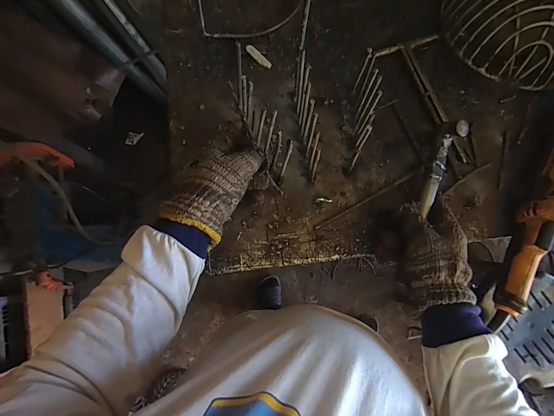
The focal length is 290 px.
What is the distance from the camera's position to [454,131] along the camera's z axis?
401 mm

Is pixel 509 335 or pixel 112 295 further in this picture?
pixel 509 335

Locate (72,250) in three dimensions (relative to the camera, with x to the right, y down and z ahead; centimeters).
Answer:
(-69.7, 14.5, 99.5)

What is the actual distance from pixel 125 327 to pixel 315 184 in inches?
11.73

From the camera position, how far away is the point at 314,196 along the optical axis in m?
0.43

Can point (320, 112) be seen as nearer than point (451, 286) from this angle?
No

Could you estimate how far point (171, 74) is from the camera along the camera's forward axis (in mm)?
463

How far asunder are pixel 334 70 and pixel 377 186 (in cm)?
20.8

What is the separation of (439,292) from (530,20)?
396 mm

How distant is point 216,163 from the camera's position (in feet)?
1.10

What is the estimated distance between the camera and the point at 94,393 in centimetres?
24.8

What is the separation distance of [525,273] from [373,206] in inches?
8.03

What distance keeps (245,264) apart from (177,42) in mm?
376

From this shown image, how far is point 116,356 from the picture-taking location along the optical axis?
0.869 feet

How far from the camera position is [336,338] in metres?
0.30

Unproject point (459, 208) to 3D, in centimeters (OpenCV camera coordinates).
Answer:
(27.5, 0.0, 43.8)

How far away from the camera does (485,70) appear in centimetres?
44.0

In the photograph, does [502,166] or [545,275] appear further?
[545,275]

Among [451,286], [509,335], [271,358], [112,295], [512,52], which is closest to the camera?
[271,358]

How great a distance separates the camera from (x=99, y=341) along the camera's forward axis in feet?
0.86

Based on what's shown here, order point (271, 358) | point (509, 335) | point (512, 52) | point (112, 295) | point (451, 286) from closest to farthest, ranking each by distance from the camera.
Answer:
point (271, 358)
point (112, 295)
point (451, 286)
point (512, 52)
point (509, 335)

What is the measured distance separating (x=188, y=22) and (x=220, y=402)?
21.40 inches

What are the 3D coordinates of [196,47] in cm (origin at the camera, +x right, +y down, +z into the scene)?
(-13.1, -26.3, 48.0)
